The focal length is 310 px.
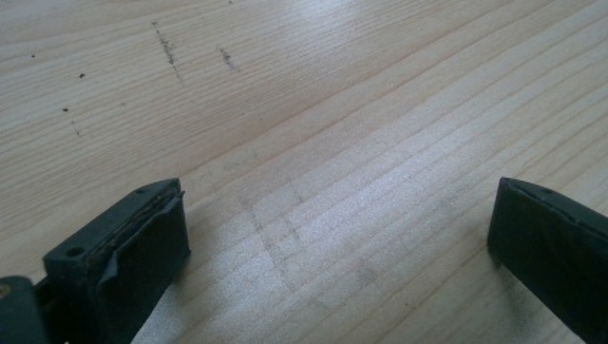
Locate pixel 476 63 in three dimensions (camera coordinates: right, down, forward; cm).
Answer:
(7.3, -4.6, 13.1)

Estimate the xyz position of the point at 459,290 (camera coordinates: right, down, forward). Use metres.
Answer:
(0.046, 0.035, 0.092)

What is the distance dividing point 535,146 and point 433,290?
0.221 feet

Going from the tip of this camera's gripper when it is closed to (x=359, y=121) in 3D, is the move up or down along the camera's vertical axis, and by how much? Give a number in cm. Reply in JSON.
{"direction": "up", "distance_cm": 2.7}

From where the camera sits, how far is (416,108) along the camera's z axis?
0.395 ft

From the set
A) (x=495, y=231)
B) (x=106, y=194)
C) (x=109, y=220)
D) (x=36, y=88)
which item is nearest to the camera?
(x=109, y=220)

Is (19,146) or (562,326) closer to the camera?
(562,326)

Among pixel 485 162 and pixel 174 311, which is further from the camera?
pixel 485 162

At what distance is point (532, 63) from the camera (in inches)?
5.15

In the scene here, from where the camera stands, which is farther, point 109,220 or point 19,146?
point 19,146

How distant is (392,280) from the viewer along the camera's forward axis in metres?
0.093

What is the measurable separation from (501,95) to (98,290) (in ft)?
0.472

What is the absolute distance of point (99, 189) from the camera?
4.19 inches

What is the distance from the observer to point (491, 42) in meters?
0.137

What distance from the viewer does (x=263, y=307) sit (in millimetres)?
90

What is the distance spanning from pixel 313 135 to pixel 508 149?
0.071 m

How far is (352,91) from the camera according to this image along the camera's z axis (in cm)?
12.4

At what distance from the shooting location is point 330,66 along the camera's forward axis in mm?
130

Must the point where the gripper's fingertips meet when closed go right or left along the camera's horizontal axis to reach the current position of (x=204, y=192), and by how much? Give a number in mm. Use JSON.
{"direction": "left", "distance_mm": 44}

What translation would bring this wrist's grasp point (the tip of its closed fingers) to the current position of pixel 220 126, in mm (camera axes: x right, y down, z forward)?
(-41, -25, 4)

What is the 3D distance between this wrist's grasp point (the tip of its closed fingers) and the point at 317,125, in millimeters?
26

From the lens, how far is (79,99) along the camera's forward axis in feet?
0.405

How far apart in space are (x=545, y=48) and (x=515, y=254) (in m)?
0.112

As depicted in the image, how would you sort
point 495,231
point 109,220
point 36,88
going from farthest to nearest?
point 36,88, point 495,231, point 109,220

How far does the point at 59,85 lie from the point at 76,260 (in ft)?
0.355

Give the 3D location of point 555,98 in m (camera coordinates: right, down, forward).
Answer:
(0.100, -0.029, 0.123)

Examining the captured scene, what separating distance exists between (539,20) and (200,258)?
17.7 cm
